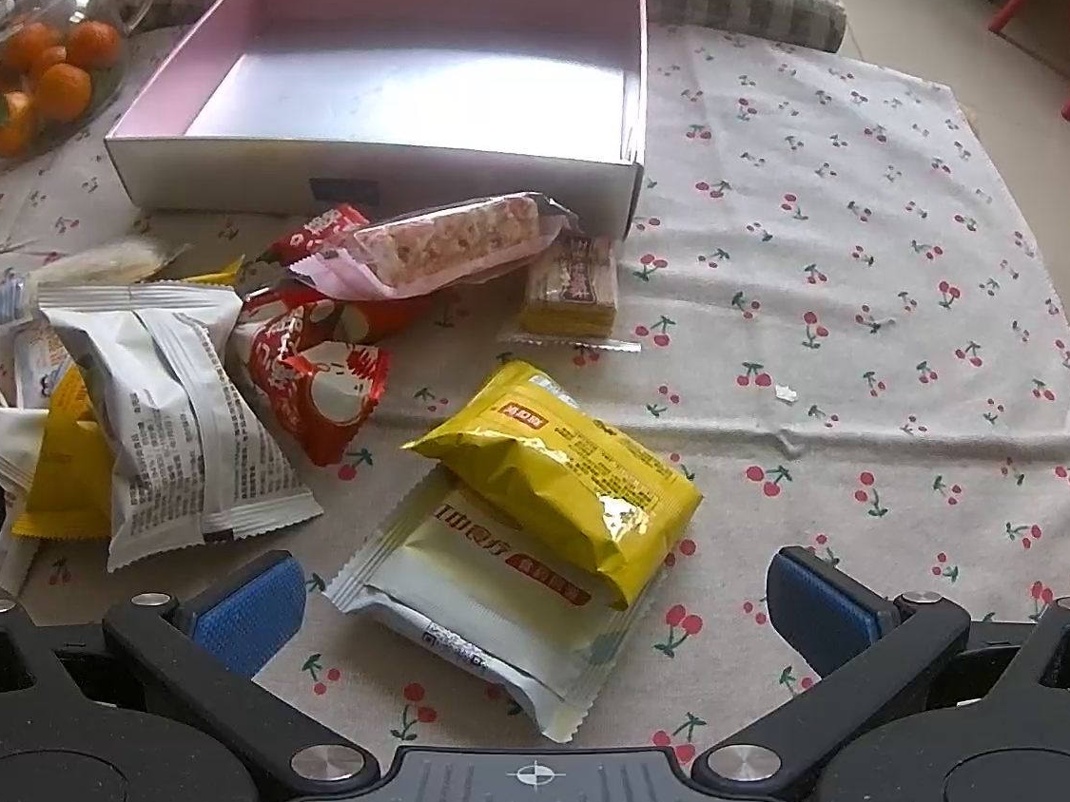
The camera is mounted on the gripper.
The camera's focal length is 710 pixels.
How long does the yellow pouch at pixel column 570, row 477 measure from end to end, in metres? 0.08 m.
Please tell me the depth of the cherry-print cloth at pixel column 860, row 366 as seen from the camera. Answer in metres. 0.28 m.
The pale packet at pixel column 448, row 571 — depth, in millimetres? 208 mm.
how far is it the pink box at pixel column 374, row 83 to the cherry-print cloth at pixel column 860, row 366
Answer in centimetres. 30 cm.
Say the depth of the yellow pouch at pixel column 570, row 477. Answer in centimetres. 21 cm.
